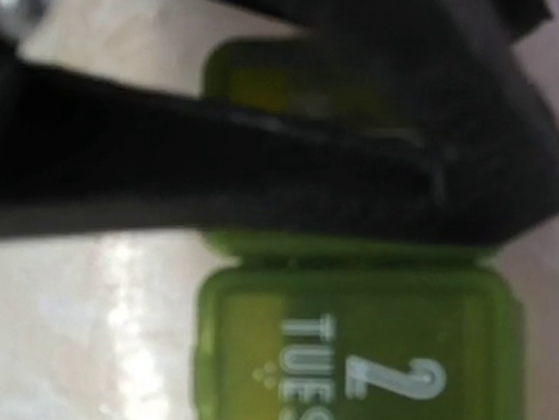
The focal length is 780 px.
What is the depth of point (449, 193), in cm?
8.1
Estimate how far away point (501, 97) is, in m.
0.067
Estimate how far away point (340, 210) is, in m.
0.081
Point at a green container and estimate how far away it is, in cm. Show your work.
Pixel: (345, 379)
Edge pixels: (195, 379), (521, 379)
Span in pixels = 521 - 195 = 326 px
True span ≈ 4.2 cm
Distance = focal length × true span / span in pixels = 780 × 4.2 / 326 = 10.0 cm
